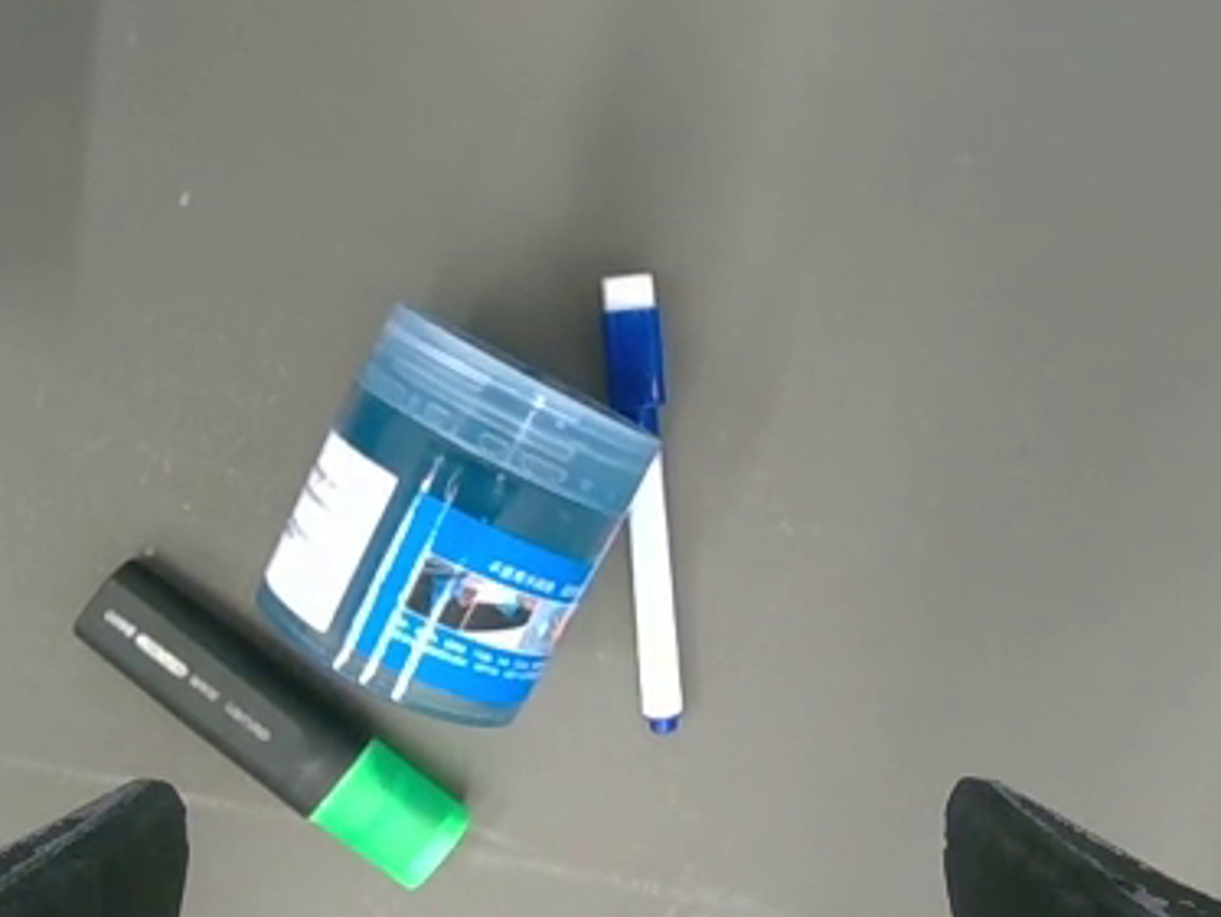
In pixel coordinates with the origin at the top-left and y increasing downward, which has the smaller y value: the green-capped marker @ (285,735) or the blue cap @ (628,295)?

the blue cap

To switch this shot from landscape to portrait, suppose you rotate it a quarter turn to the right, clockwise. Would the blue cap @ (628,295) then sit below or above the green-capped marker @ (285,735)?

below

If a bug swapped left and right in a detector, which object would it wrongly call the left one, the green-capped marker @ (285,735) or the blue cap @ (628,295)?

the blue cap

